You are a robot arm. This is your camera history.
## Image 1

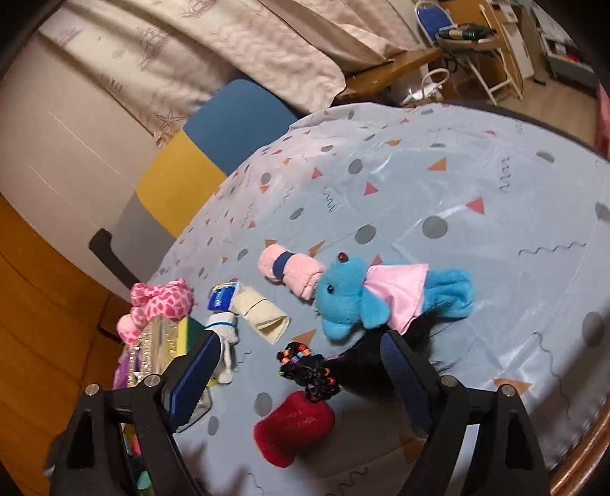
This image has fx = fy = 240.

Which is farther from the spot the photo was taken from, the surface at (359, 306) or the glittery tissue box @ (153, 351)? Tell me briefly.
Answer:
The glittery tissue box @ (153, 351) is the farther one.
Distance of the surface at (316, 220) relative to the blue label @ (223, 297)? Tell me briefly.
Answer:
roughly 201 mm
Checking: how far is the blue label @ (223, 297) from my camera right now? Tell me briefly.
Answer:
Around 379 mm.
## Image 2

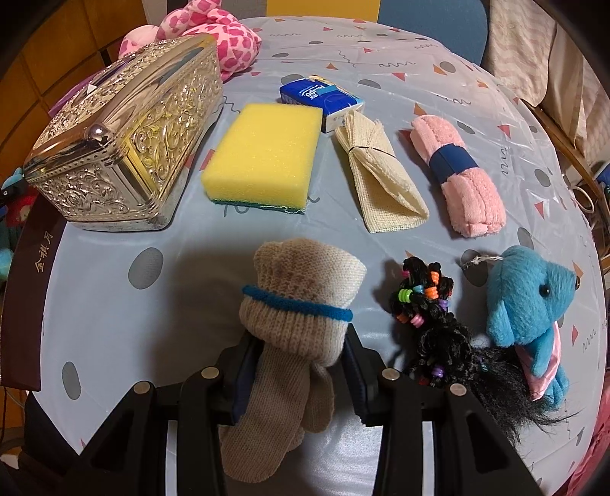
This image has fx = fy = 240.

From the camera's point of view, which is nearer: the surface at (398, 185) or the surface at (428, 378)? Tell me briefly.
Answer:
Closer: the surface at (428, 378)
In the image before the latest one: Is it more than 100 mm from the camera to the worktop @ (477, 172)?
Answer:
Yes.
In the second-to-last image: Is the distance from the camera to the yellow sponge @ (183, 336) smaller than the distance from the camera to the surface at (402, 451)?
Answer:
No.
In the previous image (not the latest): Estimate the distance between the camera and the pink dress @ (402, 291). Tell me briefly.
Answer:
Around 175 mm.
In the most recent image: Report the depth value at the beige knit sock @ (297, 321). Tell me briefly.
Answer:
94 mm from the camera.
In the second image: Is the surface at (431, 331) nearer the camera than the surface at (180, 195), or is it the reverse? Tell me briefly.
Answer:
The surface at (431, 331) is closest.
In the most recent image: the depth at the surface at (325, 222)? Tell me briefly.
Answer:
Around 154 mm.
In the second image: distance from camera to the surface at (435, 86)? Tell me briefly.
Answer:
I'd estimate 231 mm.
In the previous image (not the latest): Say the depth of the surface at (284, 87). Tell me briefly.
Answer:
Close to 742 mm.
